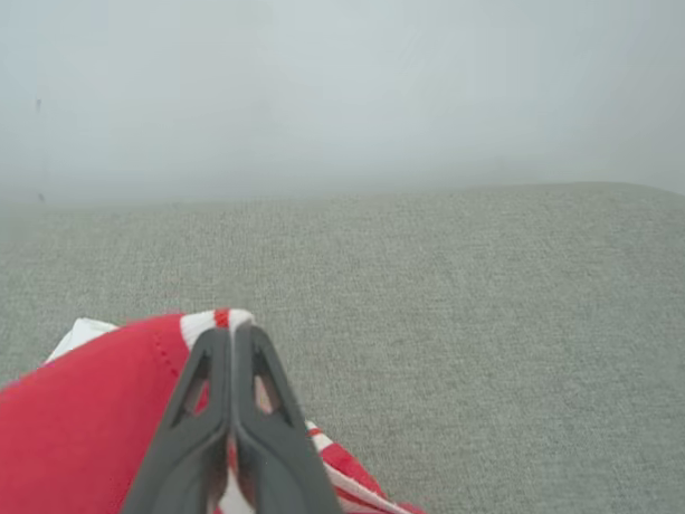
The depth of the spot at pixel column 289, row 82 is 44.2 centimetres.
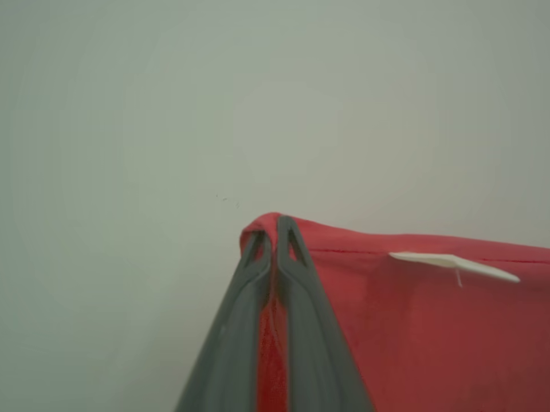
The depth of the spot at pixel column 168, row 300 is 28.7 centimetres.
